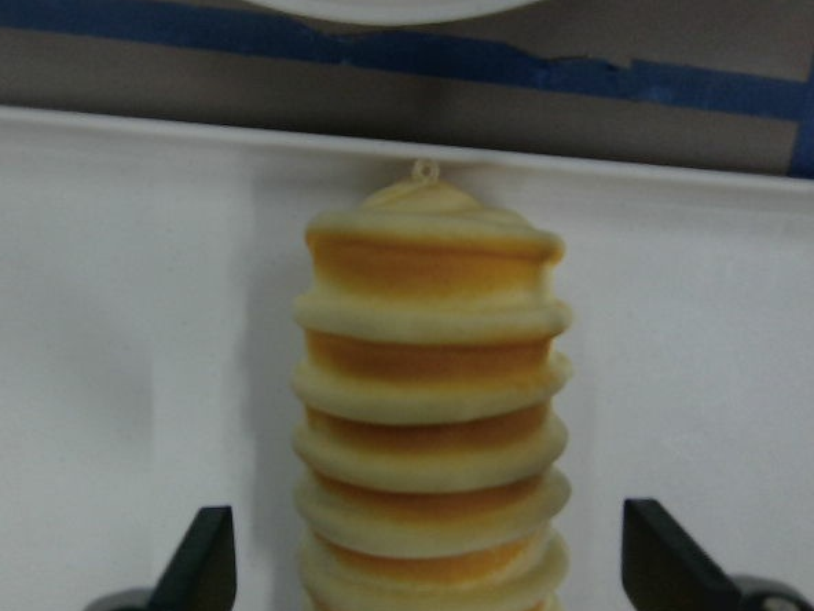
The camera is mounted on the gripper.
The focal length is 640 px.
| fingertips to the tray @ 121,266 | 100 millimeters |
